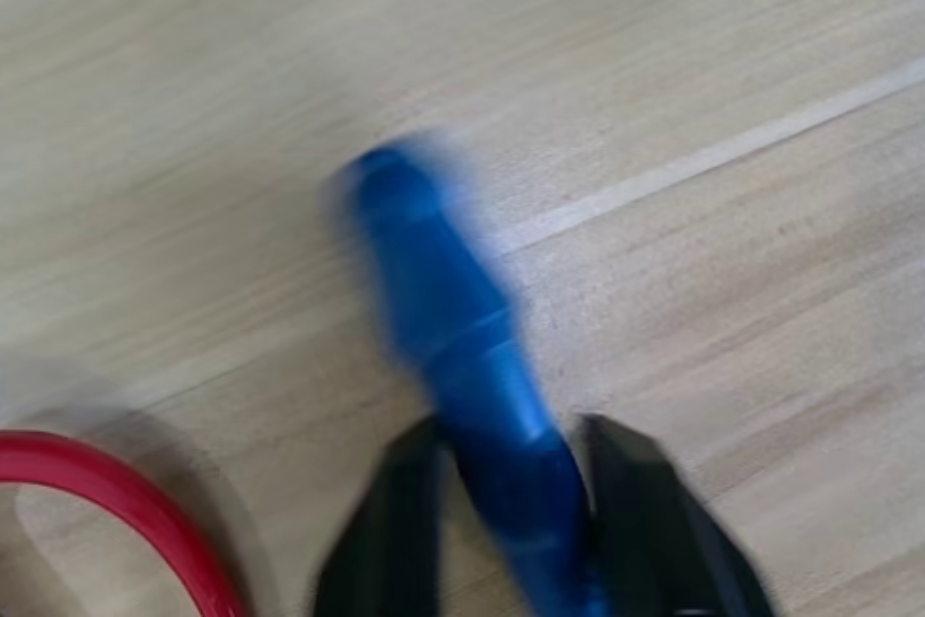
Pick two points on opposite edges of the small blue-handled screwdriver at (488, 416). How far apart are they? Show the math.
Actual size ≈ 1.7 cm
Edges: (447, 437), (539, 392)
Size in the image = √((539 − 447)² + (437 − 392)²) = 102 px
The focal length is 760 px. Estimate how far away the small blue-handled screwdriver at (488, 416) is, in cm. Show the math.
Depth = focal length × actual size ÷ size in the image = 760 × 1.7 ÷ 102 = 12.7 cm
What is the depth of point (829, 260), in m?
0.145
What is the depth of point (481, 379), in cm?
11.9
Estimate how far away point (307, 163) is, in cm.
13.5
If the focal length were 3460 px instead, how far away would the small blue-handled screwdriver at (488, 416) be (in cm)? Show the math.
Depth = focal length × actual size ÷ size in the image = 3460 × 1.7 ÷ 102 = 57.7 cm
